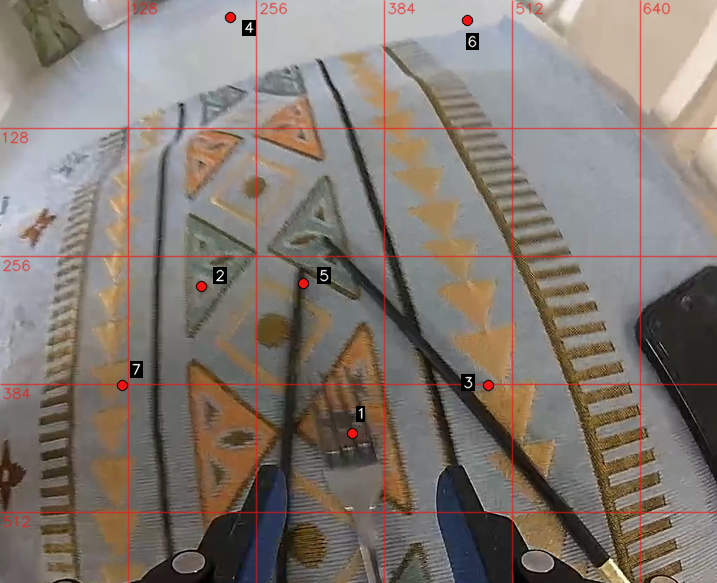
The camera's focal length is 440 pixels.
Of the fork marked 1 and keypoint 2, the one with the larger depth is keypoint 2.
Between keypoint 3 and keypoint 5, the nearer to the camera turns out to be keypoint 3.
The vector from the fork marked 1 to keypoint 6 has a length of 15.6 inches.
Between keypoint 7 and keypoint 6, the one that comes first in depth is keypoint 7.
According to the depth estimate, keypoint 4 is 18.5 inches from the camera.
